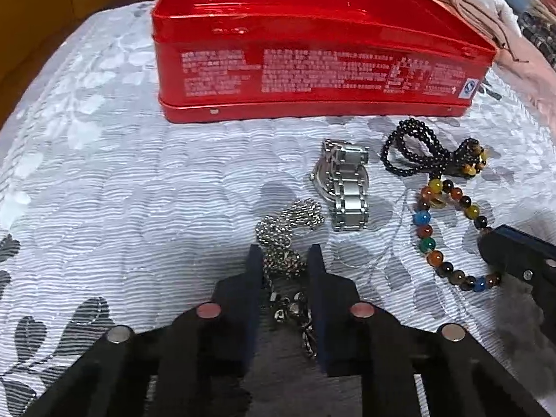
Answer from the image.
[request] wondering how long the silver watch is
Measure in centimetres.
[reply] 4.4
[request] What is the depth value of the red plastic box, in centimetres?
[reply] 14.0
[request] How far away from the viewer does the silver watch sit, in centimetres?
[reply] 14.5
